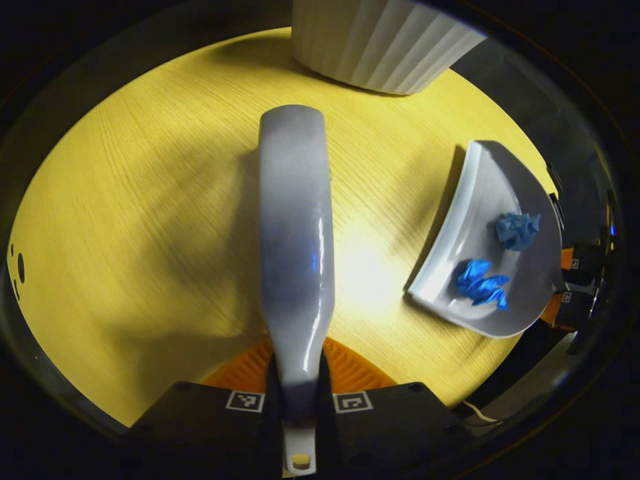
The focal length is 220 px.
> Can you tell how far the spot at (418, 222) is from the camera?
It's 18.0cm away.
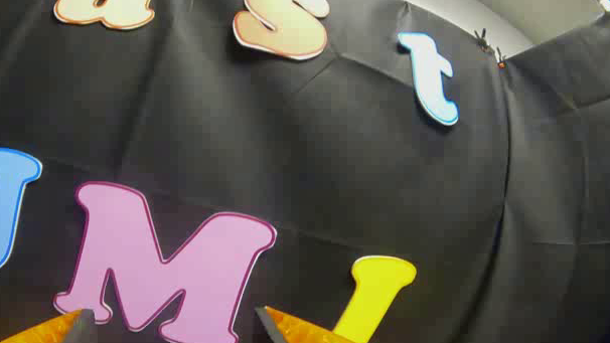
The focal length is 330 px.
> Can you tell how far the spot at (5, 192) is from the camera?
It's 36.4cm away.
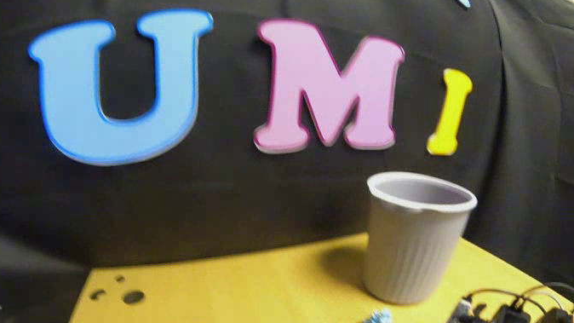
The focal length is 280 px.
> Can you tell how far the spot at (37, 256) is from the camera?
It's 40.8cm away.
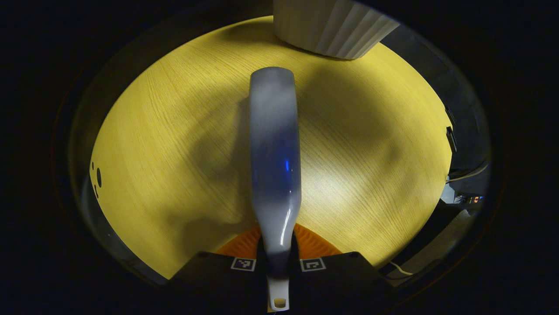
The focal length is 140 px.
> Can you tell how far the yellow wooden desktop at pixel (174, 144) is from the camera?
It's 14.9cm away.
